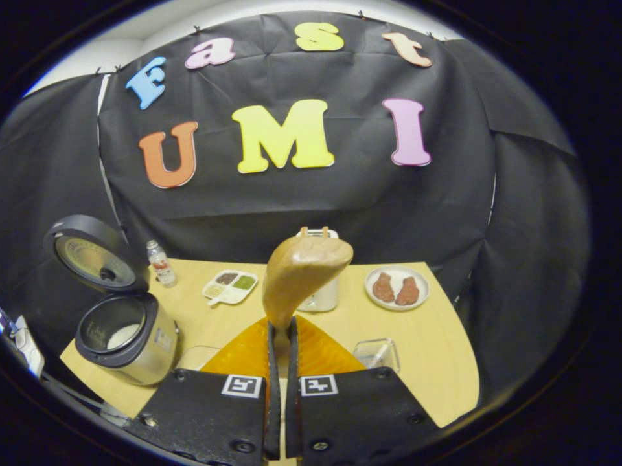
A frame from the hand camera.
(1) Of pixel (425, 145) and the wooden spoon @ (300, 272), which is a longer way from the camera?
Solution: pixel (425, 145)
(2) Please compare pixel (256, 219) and pixel (120, 295) and say which is nearer to the camera.
Solution: pixel (120, 295)
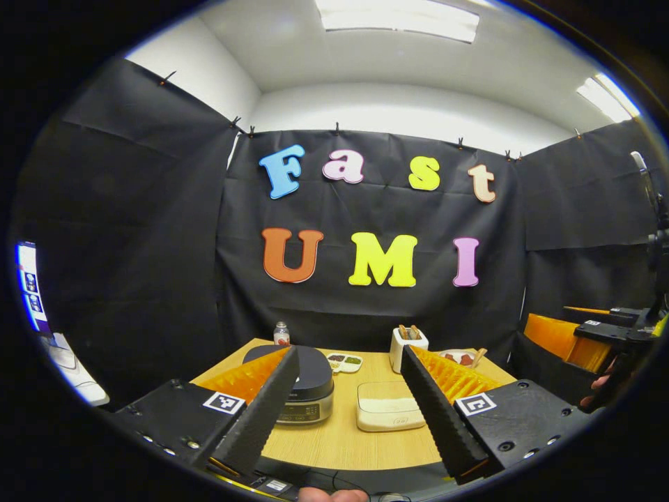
(3) Of the rice cooker @ (304, 384) and pixel (206, 120), which is a longer way from the camera?
Solution: pixel (206, 120)
(4) Please compare pixel (363, 90) and pixel (268, 275) and say which is nearer to the camera.
Solution: pixel (268, 275)
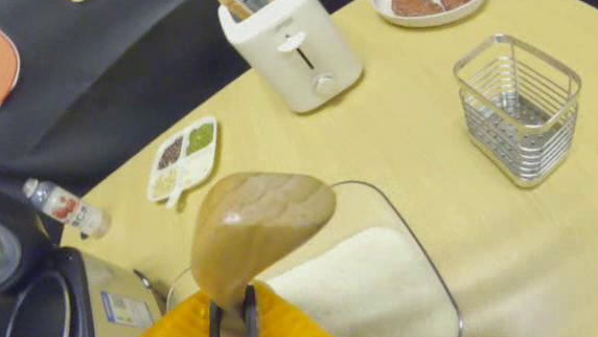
(5) Of pixel (25, 48) and pixel (453, 202), which is a longer way from the camera?
Solution: pixel (25, 48)
(6) Please compare the brown wooden spoon @ (258, 225) and pixel (186, 277) and say which is nearer to the camera.
Solution: the brown wooden spoon @ (258, 225)
